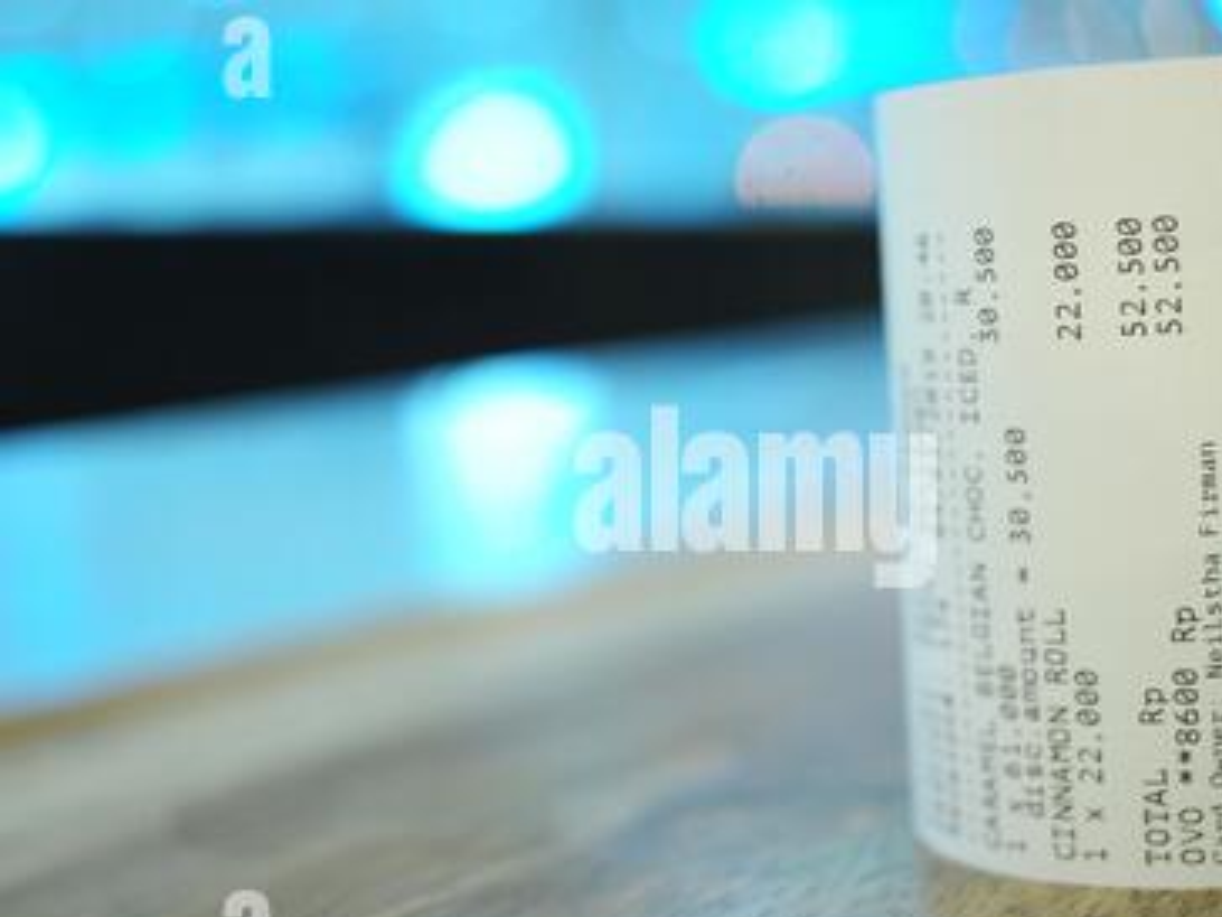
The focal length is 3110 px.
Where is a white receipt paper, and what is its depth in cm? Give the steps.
Position in the image: (1163, 465)
Edge pixels: (1143, 68), (1176, 881)
Apparent size = sqrt((1176 - 1143)**2 + (881 - 68)**2) = 814 px
Physical size ~ 7.6 cm
Depth = focal length * physical size / apparent size = 3110 * 7.6 / 814 = 29.0 cm
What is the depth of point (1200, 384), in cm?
28.7
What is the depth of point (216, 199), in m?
0.42
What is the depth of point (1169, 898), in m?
0.29
